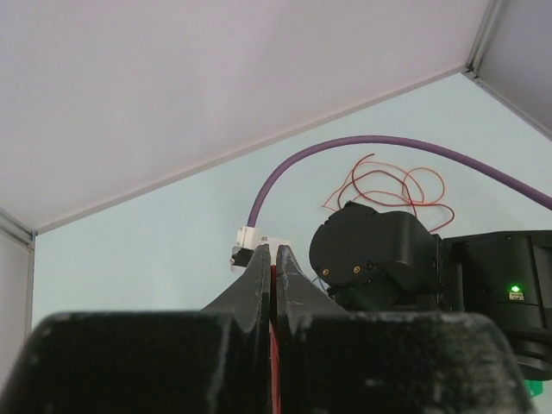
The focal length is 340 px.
**Question:** In the actual world, pixel (244, 153) is how far from pixel (456, 208) (millimeters)? No need to be exact. Spell it out.
**Answer:** four hundred seventy-two millimetres

**Question:** If I'm looking through this camera, how far away is pixel (191, 104) (millimeters)? No need to be exact. Spell it out.
**Answer:** six hundred seventy-two millimetres

**Question:** Compare the depth of pixel (335, 90) and pixel (122, 372). Which is farther?
**Answer:** pixel (335, 90)

